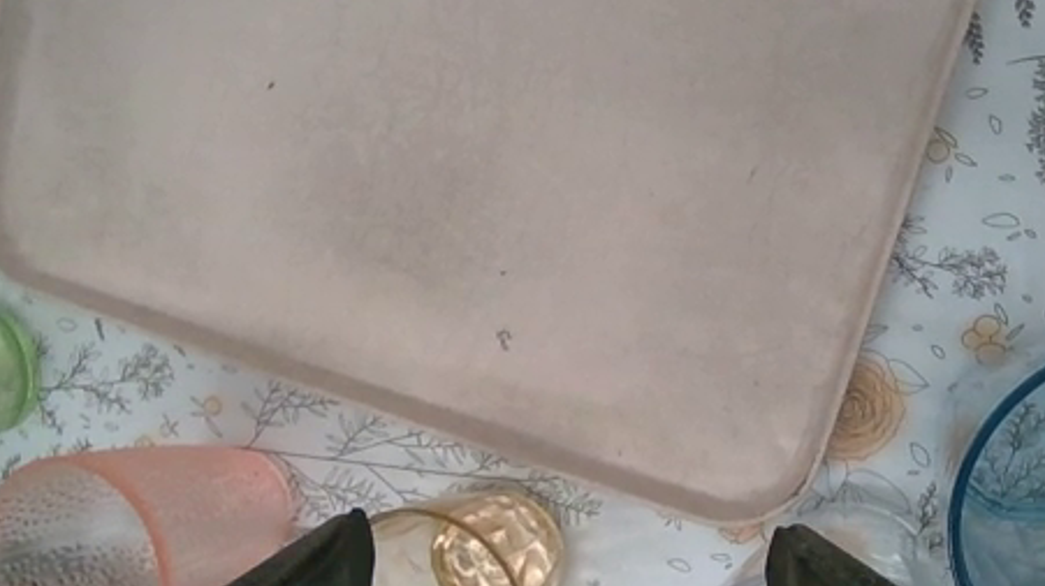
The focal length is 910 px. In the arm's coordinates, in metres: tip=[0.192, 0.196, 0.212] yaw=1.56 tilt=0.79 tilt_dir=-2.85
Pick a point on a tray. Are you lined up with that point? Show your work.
Tray: at (531, 163)
Going straight down, the gripper lands at: (730, 413)
Offset right in the image ≈ -0.076 m
Offset up in the image ≈ 0.093 m
Image right, in the arm's axes = (cos(yaw), sin(yaw)) = (cos(1.56), sin(1.56)) = (0.011, 1.000)
Image up, in the arm's axes = (-sin(yaw), cos(yaw)) = (-1.000, 0.011)
Move = offset right × image right + offset up × image up = -0.076 × (0.011, 1.000) + 0.093 × (-1.000, 0.011) = (-0.094, -0.075) m
Goal = tip + move = (0.192, 0.196) + (-0.094, -0.075) = (0.098, 0.121) m
Distance to move = √((-0.094)² + (-0.075)²) = 0.120 m
Lined up (within 0.02 m)? 0.120 ≥ 0.02, so no
